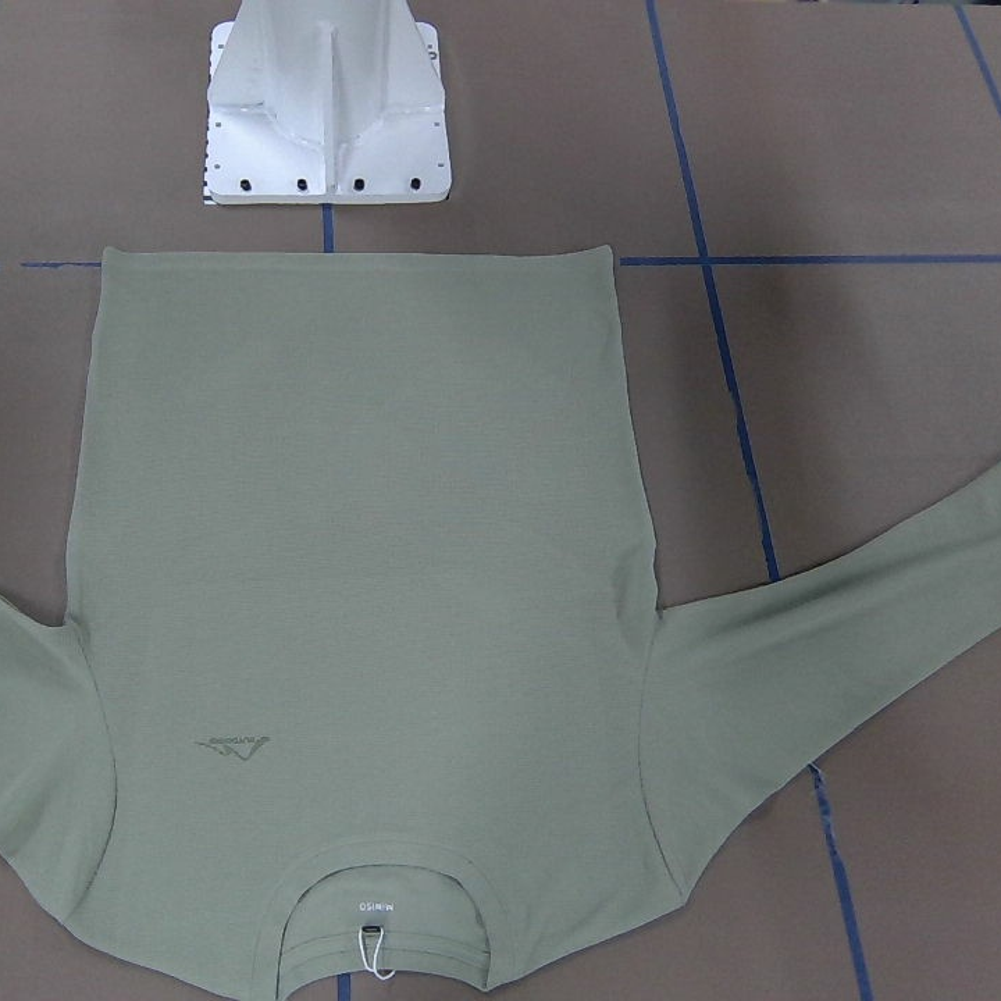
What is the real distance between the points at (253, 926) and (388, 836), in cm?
12.1
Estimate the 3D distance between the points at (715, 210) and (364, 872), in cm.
78.2
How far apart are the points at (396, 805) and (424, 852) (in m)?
0.043
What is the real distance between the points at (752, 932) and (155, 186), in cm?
90.5
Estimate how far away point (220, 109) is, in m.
1.056
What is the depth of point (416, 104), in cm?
107.2
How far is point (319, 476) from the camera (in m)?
0.890
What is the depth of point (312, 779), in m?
0.781
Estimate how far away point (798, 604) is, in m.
0.846
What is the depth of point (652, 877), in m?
0.753
